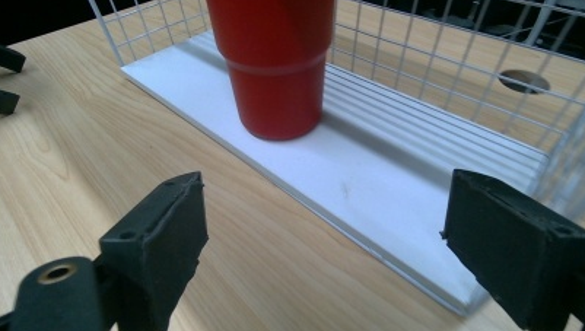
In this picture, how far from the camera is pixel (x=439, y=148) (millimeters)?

roughly 250 millimeters

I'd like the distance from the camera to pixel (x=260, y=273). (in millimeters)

roughly 201 millimeters

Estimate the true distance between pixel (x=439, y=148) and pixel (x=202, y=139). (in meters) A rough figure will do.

roughly 0.20 meters

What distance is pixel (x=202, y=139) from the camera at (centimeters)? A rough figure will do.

roughly 29 centimeters

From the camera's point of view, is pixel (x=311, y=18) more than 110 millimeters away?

yes

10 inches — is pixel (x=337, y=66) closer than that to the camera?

no

